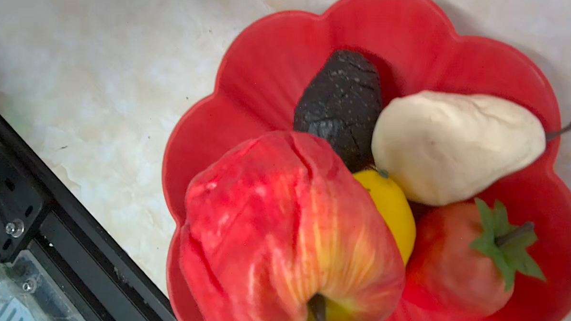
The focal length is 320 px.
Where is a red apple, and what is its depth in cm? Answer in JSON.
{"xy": [284, 235], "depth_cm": 8.1}
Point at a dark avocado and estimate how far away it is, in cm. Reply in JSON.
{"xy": [338, 108], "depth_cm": 19.7}
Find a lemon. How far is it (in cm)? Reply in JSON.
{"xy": [389, 200], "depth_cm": 17.1}
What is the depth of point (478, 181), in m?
0.166
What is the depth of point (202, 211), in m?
0.089
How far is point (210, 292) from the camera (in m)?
0.083
